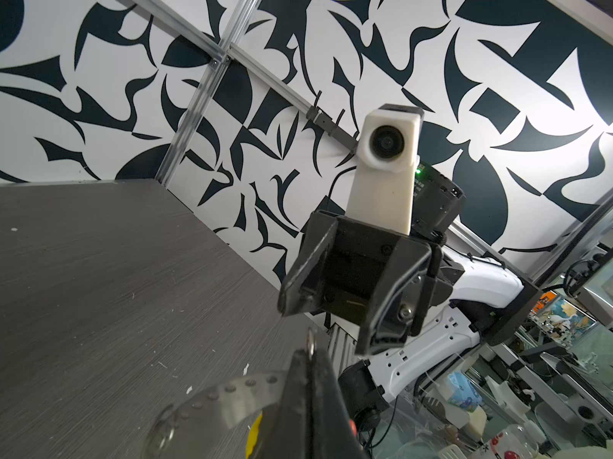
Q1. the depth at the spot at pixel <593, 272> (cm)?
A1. About 49.0 centimetres

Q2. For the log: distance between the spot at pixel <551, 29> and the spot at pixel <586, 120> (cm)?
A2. About 21.1 centimetres

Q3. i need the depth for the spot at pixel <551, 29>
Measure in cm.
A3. About 55.8 centimetres

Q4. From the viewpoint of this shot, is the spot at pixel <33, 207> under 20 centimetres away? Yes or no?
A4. No

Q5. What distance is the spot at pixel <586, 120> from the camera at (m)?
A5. About 0.574 metres

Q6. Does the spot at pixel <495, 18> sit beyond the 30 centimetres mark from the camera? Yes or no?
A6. Yes

